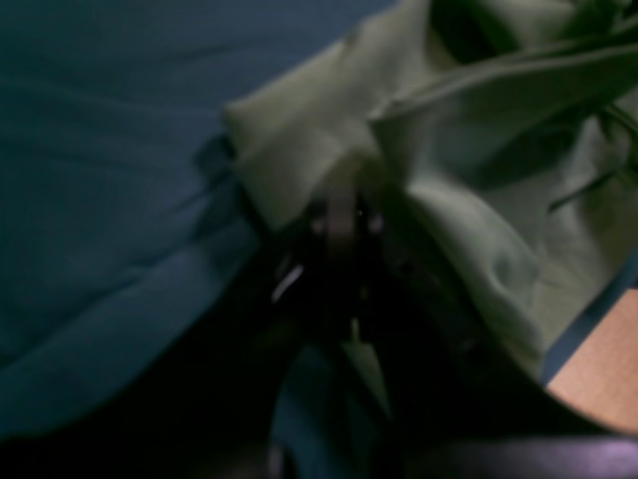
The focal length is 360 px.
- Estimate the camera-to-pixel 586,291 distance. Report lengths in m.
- 0.177 m
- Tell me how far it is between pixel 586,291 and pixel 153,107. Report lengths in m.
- 0.215 m
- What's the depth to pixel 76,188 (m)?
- 0.128 m
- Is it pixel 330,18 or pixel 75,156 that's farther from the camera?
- pixel 330,18
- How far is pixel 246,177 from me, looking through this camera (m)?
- 0.134 m
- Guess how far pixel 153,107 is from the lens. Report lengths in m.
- 0.135 m
